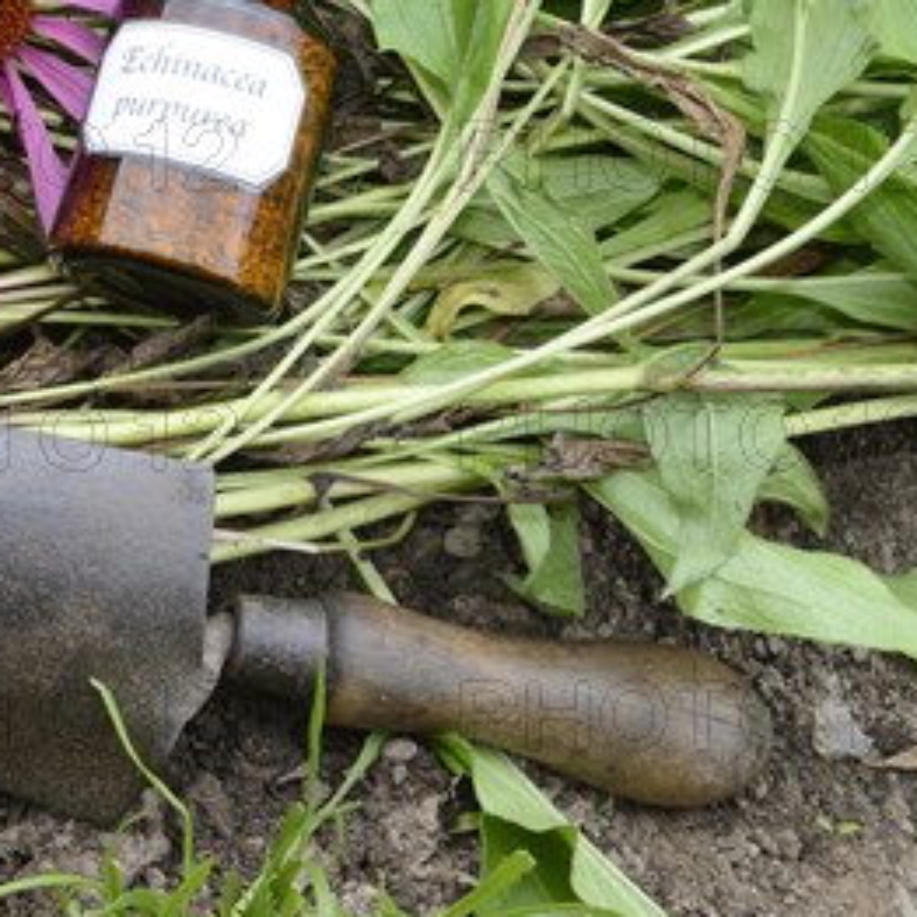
From end to end, how long is the wooden trowel handle at (512, 691)? Use inches. A rough figure will do. Number only.
5
What's the camera depth reading for the amber glass bottle at (218, 78)? Use inches. A rough figure will do. Number only.
24
